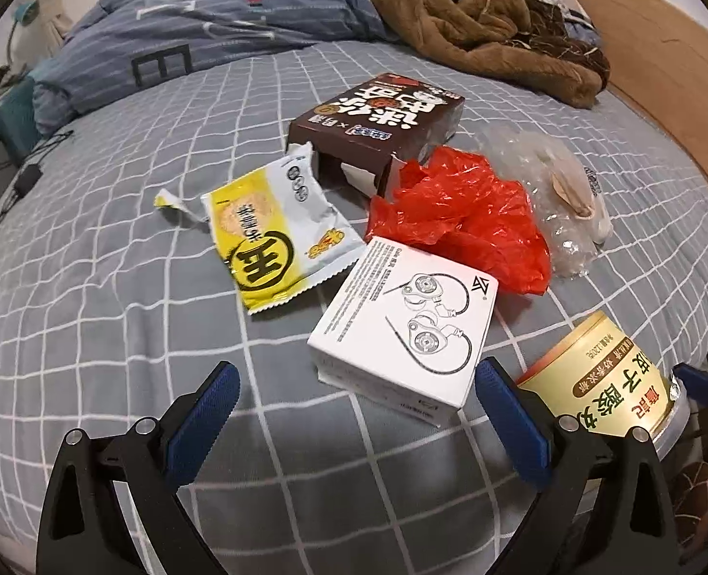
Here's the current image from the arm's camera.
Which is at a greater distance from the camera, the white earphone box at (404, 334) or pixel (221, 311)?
Pixel (221, 311).
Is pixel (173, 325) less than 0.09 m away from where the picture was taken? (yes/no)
No.
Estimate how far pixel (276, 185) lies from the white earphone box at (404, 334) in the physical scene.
0.129 m.
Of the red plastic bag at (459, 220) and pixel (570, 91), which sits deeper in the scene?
Pixel (570, 91).
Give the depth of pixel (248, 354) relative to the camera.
0.148 m.
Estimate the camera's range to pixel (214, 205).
0.186 m.
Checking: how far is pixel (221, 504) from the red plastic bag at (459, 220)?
0.182 m.
